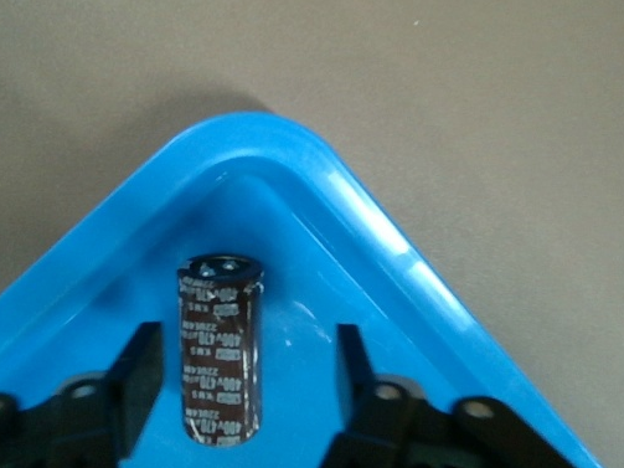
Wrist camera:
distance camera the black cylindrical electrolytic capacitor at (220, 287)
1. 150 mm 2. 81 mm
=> 1
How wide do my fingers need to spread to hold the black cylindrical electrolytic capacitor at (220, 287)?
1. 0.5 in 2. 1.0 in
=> 2
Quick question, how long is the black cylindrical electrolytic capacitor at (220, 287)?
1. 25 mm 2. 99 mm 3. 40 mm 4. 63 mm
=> 4
